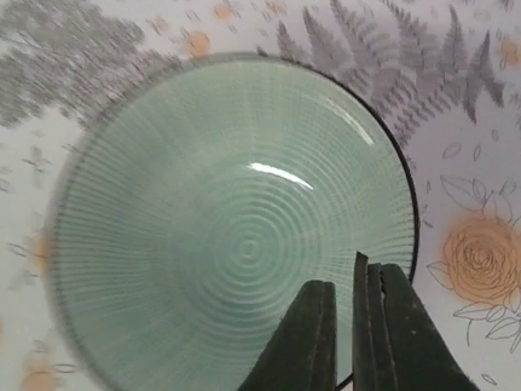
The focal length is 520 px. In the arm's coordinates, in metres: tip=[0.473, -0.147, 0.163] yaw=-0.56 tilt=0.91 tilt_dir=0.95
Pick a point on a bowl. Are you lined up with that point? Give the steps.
Bowl: at (233, 183)
Going straight down, the gripper lands at: (317, 353)
Error right in the picture ≈ -0.033 m
Error up in the picture ≈ 0.051 m
Picture right, in the arm's axes = (cos(yaw), sin(yaw)) = (cos(-0.56), sin(-0.56)) = (0.847, -0.531)
Picture up, in the arm's axes = (-sin(yaw), cos(yaw)) = (0.531, 0.847)
Move = error right × picture right + error up × picture up = -0.033 × (0.847, -0.531) + 0.051 × (0.531, 0.847) = (-0.001, 0.061) m
New position = tip + move = (0.473, -0.147) + (-0.001, 0.061) = (0.472, -0.086) m
Length of the move = √((-0.001)² + 0.061²) = 0.061 m
Lined up (within 0.02 m)? 0.061 ≥ 0.02, so no
